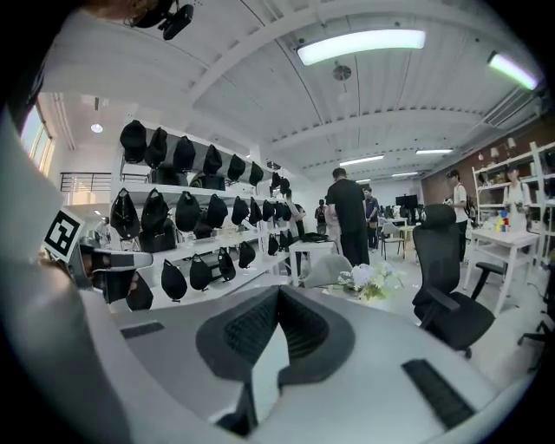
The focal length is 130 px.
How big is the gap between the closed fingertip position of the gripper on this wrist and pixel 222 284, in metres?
1.20

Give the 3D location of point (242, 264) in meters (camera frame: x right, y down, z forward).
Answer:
(-0.354, 0.394, 1.160)

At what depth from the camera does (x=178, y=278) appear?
621 millimetres

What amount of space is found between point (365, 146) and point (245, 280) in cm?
417.1

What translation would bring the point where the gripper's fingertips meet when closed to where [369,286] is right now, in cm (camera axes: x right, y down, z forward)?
(31.4, 16.7, 26.7)

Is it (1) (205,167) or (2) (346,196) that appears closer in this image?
(1) (205,167)

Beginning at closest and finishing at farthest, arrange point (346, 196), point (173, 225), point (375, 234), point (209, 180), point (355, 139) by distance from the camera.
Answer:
point (173, 225) → point (209, 180) → point (346, 196) → point (355, 139) → point (375, 234)

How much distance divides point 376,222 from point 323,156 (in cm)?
243.9

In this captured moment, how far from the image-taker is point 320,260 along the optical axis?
1149mm

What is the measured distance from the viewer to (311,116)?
1.97 meters

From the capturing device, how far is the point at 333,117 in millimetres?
1970

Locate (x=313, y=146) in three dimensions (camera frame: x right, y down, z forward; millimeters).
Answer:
(847, -1946, 3043)

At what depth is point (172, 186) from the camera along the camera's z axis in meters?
0.68

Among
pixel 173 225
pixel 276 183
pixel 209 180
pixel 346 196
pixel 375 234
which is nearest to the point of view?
pixel 173 225

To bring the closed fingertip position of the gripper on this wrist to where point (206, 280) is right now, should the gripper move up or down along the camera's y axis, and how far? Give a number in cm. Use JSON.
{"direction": "down", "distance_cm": 33.8}

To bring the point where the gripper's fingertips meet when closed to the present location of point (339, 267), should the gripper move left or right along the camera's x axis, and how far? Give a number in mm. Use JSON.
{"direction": "right", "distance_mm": 521}

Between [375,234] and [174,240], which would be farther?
[375,234]

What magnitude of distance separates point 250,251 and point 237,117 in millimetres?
2186

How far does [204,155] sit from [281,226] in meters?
1.42

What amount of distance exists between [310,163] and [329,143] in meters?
1.30

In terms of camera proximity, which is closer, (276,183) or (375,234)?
(276,183)

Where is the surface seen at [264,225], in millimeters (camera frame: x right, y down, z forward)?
(-302, 61, 2385)

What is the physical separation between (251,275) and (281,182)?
1.36 m

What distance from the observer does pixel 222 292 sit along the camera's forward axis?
0.92 m

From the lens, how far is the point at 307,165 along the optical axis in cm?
431.0

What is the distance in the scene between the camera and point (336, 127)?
209.6 centimetres

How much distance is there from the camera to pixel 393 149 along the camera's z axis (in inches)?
115.27
